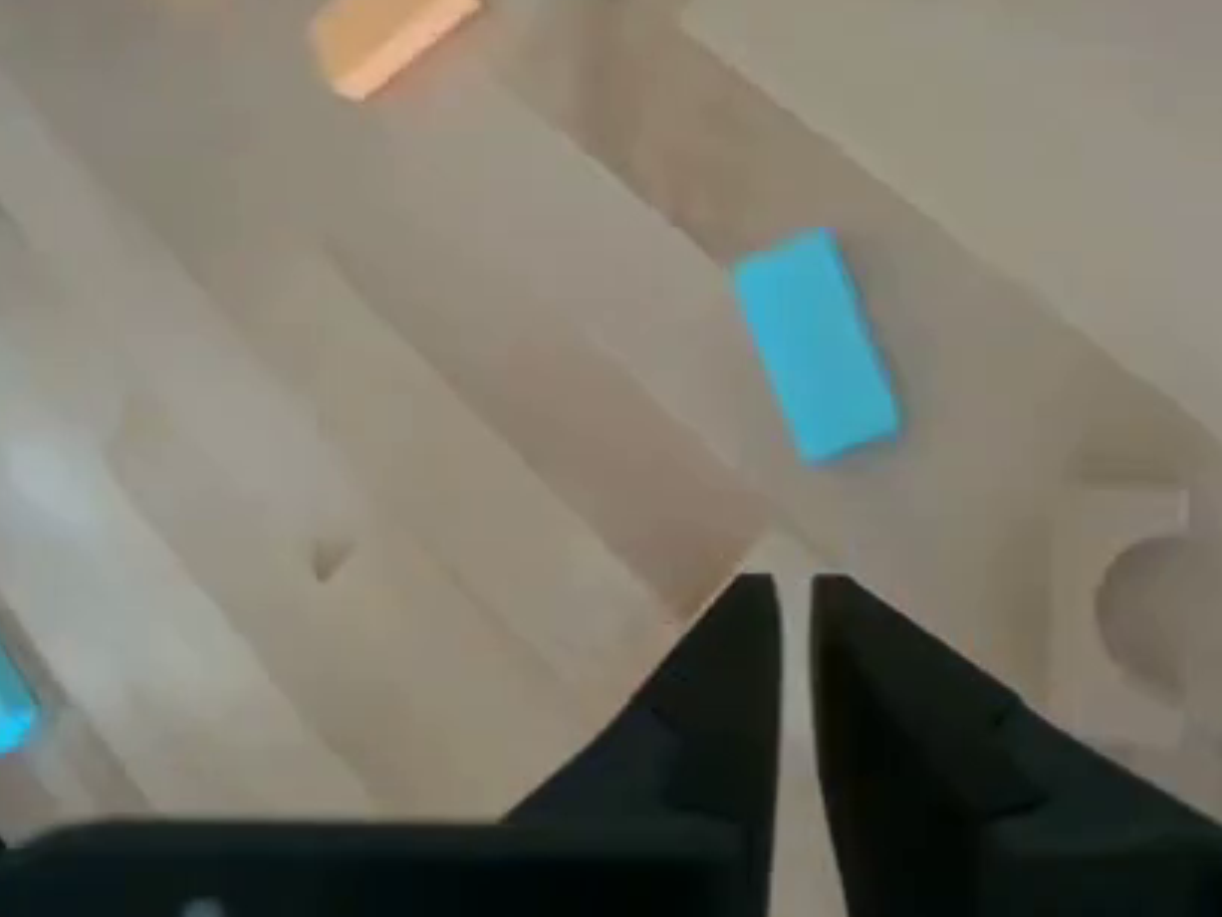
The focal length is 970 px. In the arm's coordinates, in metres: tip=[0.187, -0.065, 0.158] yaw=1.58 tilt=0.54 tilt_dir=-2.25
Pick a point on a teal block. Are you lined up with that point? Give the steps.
Teal block: pixel (811, 350)
Going straight down, the gripper lands at: (996, 507)
Error right in the image ≈ -0.049 m
Error up in the image ≈ 0.043 m
Image right, in the arm's axes = (cos(yaw), sin(yaw)) = (cos(1.58), sin(1.58)) = (-0.009, 1.000)
Image up, in the arm's axes = (-sin(yaw), cos(yaw)) = (-1.000, -0.009)
Move = error right × image right + error up × image up = -0.049 × (-0.009, 1.000) + 0.043 × (-1.000, -0.009) = (-0.043, -0.049) m
New position = tip + move = (0.187, -0.065) + (-0.043, -0.049) = (0.144, -0.114) m
Length of the move = √((-0.043)² + (-0.049)²) = 0.065 m
Lined up (within 0.02 m)? 0.065 ≥ 0.02, so no
